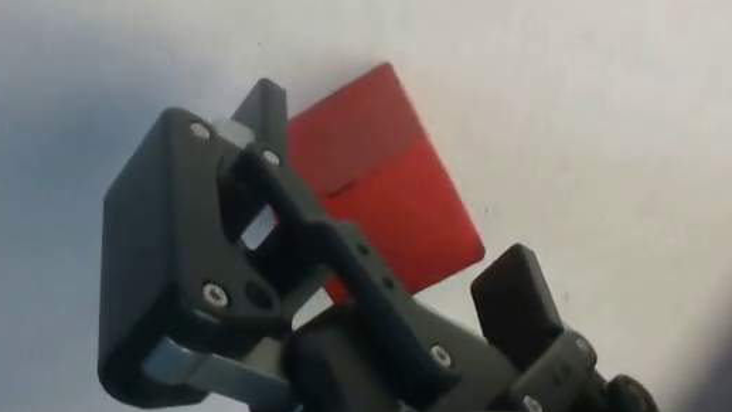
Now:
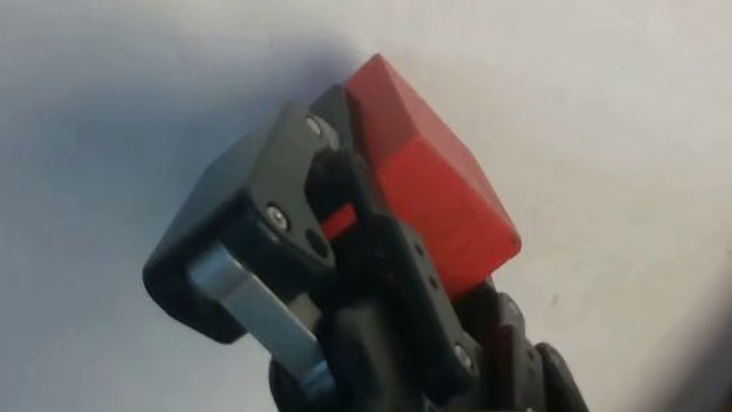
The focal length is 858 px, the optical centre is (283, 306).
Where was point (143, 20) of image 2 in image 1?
[133, 27]
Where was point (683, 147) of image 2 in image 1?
[692, 140]
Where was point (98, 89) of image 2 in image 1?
[92, 97]
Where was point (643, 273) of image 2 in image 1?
[658, 269]
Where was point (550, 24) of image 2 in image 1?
[545, 18]
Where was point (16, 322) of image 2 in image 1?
[25, 326]
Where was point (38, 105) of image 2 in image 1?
[35, 114]
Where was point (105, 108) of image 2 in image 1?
[100, 115]
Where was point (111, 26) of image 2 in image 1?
[101, 34]
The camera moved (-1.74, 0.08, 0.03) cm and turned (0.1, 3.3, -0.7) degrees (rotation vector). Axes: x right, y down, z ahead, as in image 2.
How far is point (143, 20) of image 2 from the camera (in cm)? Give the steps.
Match in image 1: (133, 27)
Lens distortion: small
With the camera's turn undone = (133, 27) rotated by (-0.1, -3.3, 0.7) degrees = (85, 23)
Shift in x = 85 - 143 = -58 px
Pixels from centre = 85 - 283 = -198 px
Depth = (focal length × move right - pixels from centre × move ahead) / shift = (858 × (-1.74) - (-198) × 0.03) / (-58) = (-1492.92 - (-5.94)) / (-58) = -1486.98 / (-58) = 25.6 cm
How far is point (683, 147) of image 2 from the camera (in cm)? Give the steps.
Match in image 1: (692, 140)
Lens distortion: small
With the camera's turn undone = (692, 140) rotated by (-0.1, -3.3, 0.7) degrees = (635, 150)
Shift in x = 635 - 683 = -48 px
Pixels from centre = 635 - 283 = 352 px
Depth = (focal length × move right - pixels from centre × move ahead) / shift = (858 × (-1.74) - 352 × 0.03) / (-48) = (-1492.92 - 10.56) / (-48) = -1503.48 / (-48) = 31.3 cm
